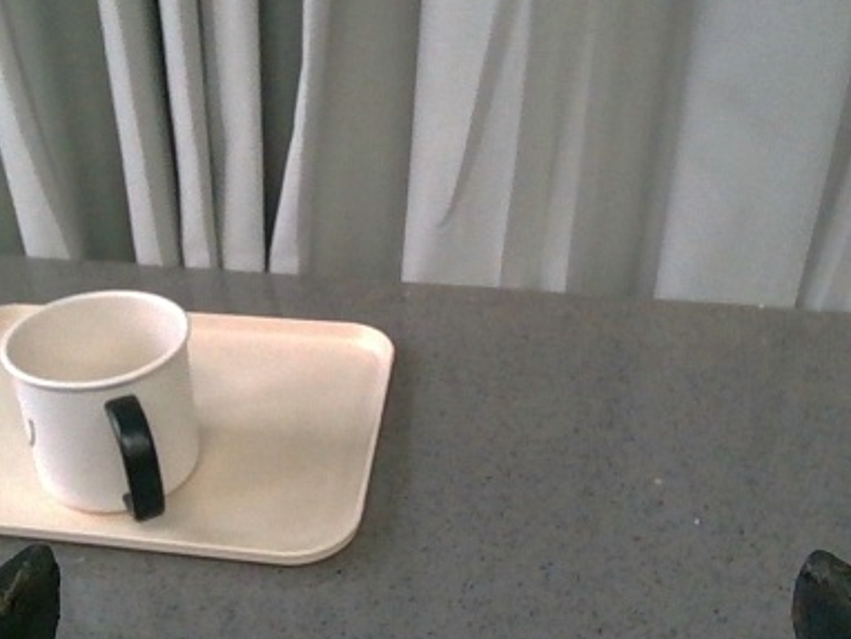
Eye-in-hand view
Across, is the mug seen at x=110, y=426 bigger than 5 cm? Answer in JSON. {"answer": true}
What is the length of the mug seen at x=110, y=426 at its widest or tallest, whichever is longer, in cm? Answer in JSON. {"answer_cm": 11.9}
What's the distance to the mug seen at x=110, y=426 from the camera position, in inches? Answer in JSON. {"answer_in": 16.9}
